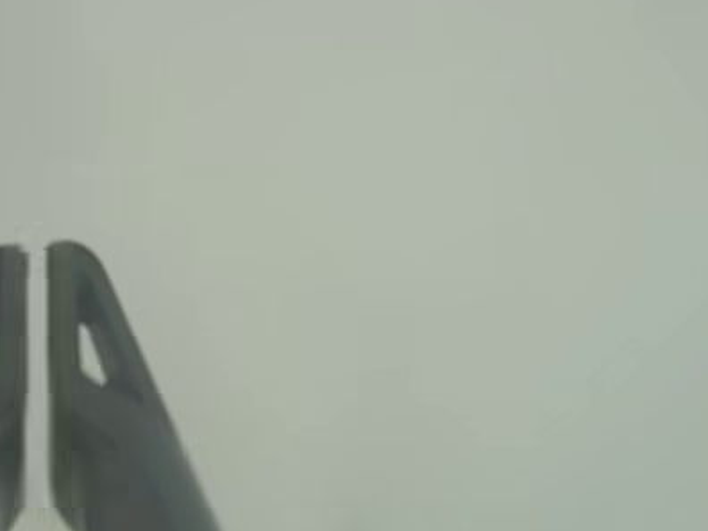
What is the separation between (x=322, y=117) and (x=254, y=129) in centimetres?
5.2

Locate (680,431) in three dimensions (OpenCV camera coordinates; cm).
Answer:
(27.6, 14.5, 90.3)

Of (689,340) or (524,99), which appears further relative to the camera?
(689,340)

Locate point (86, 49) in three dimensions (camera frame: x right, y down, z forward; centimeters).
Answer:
(-18.6, -15.6, 60.0)

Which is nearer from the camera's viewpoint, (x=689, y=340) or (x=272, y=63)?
(x=272, y=63)

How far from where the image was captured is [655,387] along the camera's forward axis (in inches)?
34.26

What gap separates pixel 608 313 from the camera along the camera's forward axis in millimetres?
845

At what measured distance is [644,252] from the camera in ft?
2.718

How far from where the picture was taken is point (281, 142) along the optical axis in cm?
68.9

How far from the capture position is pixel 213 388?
819 millimetres

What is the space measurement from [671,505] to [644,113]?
0.400m

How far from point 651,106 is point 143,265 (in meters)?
0.407

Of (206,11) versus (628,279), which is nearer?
(206,11)

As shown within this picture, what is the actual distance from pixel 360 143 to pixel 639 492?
450 millimetres

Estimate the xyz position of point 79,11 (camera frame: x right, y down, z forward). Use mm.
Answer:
(-186, -179, 582)

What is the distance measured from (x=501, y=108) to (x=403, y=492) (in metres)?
0.380

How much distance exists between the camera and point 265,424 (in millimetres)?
846

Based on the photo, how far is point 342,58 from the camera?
26.02 inches

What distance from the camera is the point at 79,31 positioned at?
59.1cm

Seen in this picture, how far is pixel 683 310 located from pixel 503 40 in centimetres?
30.7

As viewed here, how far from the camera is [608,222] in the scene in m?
0.803
